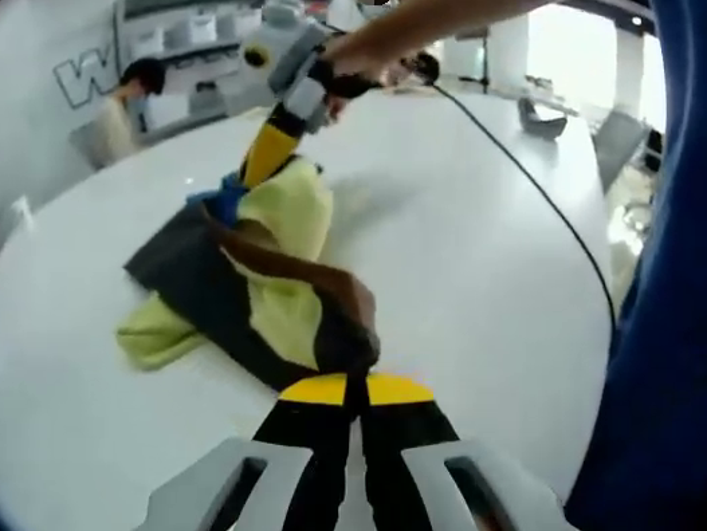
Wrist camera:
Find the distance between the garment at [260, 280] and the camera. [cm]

Depth: 15.2 centimeters.

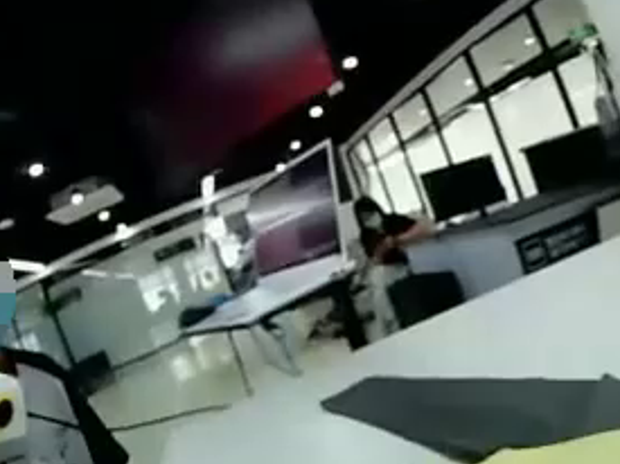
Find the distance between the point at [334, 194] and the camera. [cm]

Depth: 91.2 centimeters.

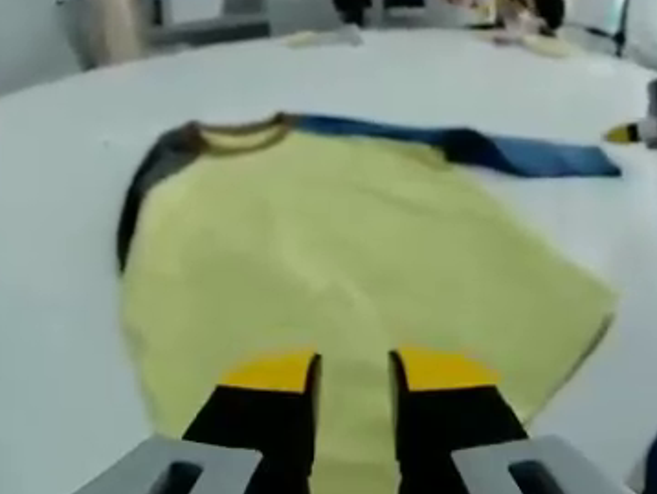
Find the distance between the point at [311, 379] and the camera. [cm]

Depth: 9.7 centimeters.

